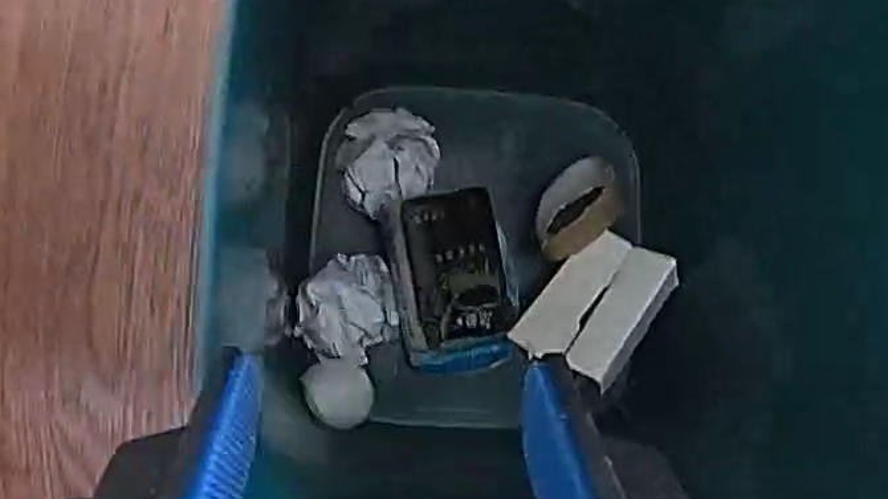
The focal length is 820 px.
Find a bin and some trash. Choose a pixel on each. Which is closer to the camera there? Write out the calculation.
Bin: at (799, 8), depth ≈ 26.8 cm
Trash: at (387, 158), depth ≈ 39.7 cm
Depths: 26.8 < 39.7
Closer to the camera: bin
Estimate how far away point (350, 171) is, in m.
0.398
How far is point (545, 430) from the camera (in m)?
0.098
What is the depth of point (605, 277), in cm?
39.1
